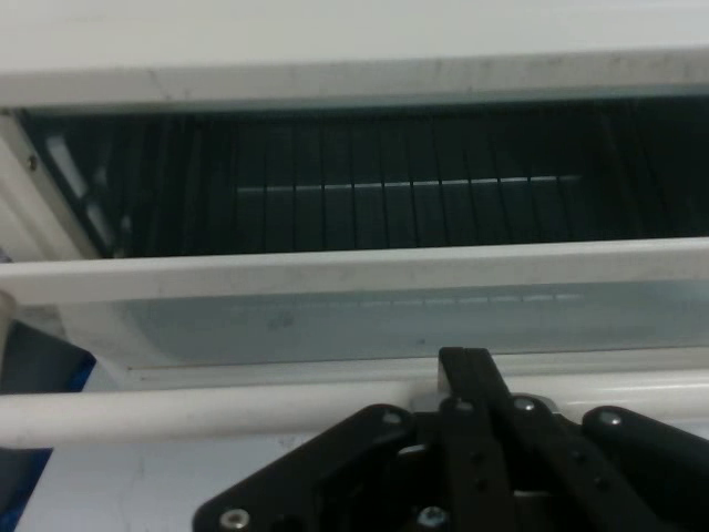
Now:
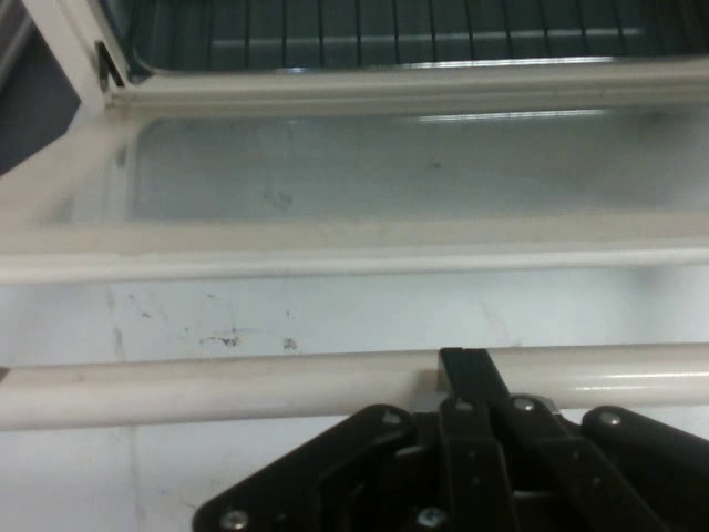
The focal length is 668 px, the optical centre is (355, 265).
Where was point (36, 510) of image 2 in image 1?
out of view
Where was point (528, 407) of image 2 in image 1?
on the gripper
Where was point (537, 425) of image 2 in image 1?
on the gripper
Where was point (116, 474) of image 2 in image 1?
out of view
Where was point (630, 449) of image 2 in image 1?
on the gripper
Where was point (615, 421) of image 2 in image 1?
on the gripper
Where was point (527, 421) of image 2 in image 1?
on the gripper
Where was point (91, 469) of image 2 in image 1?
out of view
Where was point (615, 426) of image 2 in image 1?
on the gripper
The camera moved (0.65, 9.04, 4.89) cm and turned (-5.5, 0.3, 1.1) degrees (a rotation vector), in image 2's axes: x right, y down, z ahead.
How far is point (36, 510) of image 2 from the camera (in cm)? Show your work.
Match in image 1: out of view, so can't triangulate
Depth by eye: about 34.1 cm
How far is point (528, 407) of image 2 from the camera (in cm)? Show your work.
Match in image 1: it moves with the camera, so can't triangulate
Depth by eye: about 13.7 cm
